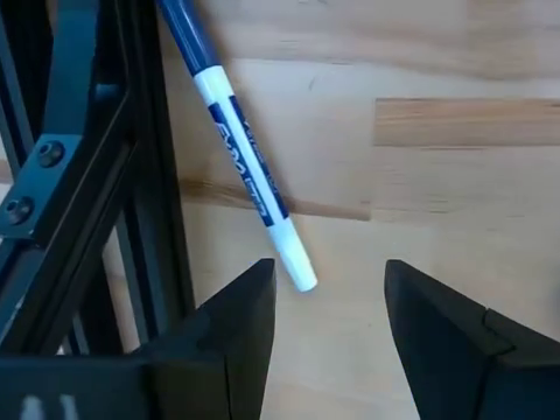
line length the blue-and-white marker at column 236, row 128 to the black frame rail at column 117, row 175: 5 centimeters
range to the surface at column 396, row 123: 13 centimeters
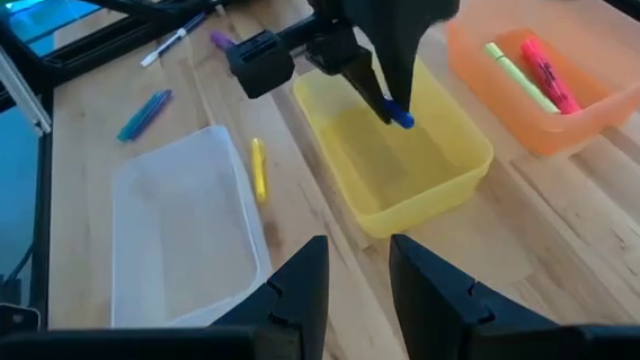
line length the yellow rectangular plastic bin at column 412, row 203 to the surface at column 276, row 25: 40 centimeters
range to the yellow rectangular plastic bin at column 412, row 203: 29 centimeters
